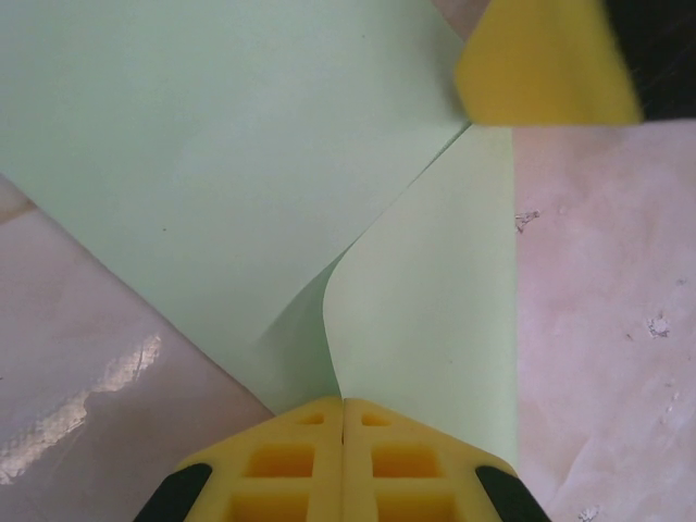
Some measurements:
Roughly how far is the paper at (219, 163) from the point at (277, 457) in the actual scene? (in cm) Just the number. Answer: 5.8
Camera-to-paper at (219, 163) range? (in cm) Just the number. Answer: 8.9
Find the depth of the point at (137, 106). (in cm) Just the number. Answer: 8.5
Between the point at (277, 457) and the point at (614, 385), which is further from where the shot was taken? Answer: point at (614, 385)
